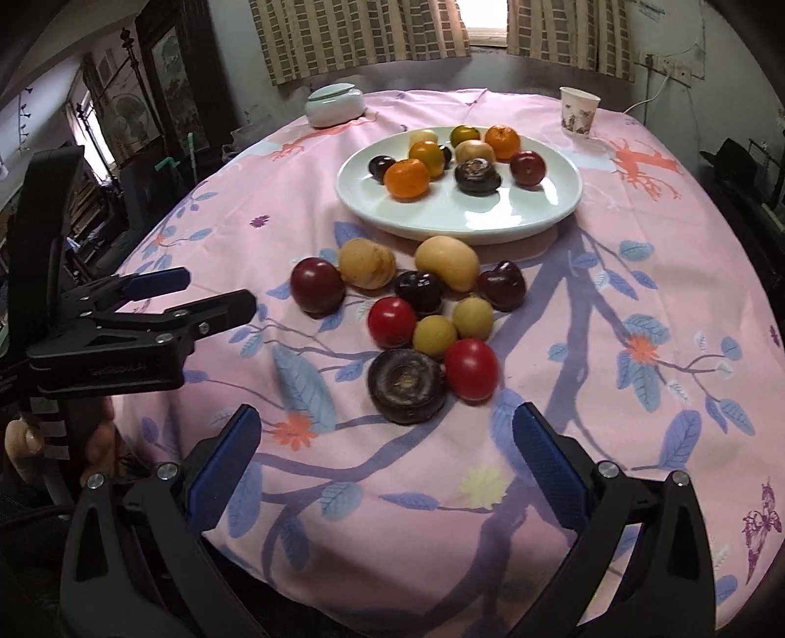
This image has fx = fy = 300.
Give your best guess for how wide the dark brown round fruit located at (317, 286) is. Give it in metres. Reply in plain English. The dark brown round fruit located at (317, 286): about 0.036 m.
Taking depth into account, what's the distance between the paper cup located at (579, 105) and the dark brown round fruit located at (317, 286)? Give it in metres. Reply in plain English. They're about 0.501 m apart.
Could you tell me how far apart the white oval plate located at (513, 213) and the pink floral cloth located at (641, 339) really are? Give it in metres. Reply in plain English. Roughly 0.160 m in a straight line.
